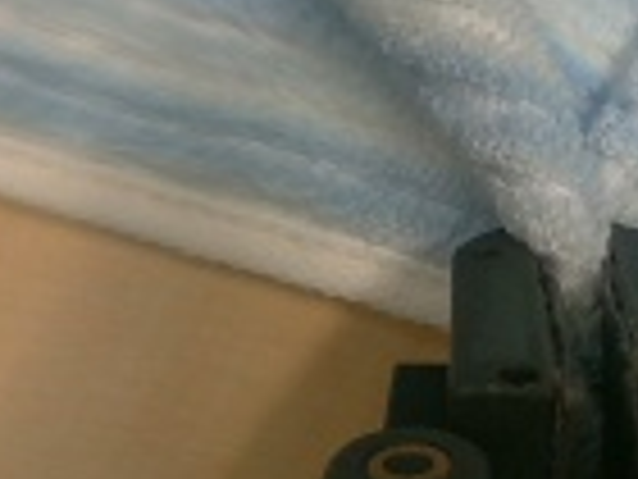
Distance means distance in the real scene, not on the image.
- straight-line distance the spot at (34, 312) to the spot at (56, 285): 0.4 cm
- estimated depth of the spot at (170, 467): 12.3 cm
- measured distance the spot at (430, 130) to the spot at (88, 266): 4.8 cm
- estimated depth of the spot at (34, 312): 12.8 cm
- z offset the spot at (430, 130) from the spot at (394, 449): 3.0 cm
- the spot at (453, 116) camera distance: 10.0 cm
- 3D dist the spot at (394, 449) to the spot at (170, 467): 5.6 cm
